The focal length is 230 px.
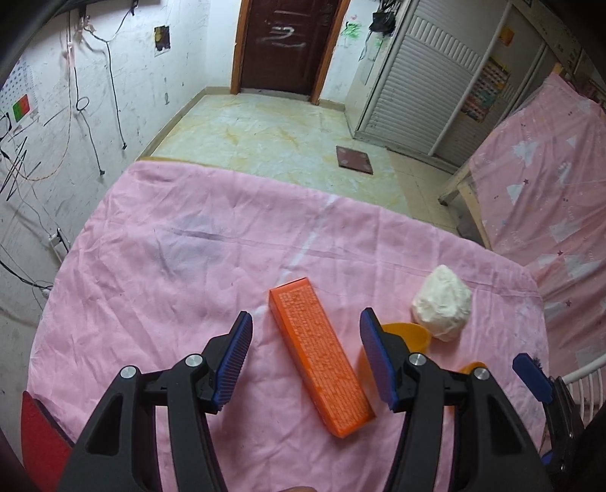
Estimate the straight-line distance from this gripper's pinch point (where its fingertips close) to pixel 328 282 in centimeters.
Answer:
4.0

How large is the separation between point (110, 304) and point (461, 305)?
9.70 inches

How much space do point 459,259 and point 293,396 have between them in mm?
197

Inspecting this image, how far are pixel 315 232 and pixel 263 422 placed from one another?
138mm

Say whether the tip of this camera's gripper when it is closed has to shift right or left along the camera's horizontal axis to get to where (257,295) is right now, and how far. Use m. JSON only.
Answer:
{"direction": "left", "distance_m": 0.029}

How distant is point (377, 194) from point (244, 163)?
868mm

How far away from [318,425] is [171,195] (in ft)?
0.658

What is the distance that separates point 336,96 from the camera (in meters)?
1.947

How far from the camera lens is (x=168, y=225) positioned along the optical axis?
0.154 meters

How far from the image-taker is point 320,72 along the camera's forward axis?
169.7cm

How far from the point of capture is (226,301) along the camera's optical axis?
0.139m

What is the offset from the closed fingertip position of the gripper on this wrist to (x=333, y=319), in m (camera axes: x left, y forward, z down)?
(-0.020, 0.018, 0.006)

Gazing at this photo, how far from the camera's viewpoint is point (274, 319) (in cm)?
14.0

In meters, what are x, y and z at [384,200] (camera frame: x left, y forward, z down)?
(-0.527, 1.424, -0.379)

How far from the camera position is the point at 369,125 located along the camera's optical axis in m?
1.658

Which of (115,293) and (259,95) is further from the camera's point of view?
(259,95)

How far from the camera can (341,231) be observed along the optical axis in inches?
7.28

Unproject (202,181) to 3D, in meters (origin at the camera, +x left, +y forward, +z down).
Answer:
(0.087, 0.177, -0.065)

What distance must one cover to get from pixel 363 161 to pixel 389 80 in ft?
2.301

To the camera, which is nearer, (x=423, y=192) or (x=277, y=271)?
(x=277, y=271)

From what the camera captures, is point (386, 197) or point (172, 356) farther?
point (386, 197)

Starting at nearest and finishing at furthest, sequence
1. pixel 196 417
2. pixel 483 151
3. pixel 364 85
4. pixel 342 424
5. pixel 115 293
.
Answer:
pixel 196 417, pixel 342 424, pixel 115 293, pixel 483 151, pixel 364 85

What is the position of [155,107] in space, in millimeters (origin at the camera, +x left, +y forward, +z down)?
(996, 1075, -1008)

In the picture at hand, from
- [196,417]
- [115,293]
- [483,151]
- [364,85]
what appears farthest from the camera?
[364,85]

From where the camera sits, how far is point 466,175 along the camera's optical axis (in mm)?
1284

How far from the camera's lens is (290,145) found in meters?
1.514

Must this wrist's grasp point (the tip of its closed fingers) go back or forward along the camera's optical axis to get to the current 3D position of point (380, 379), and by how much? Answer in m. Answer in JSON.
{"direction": "back", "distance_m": 0.049}
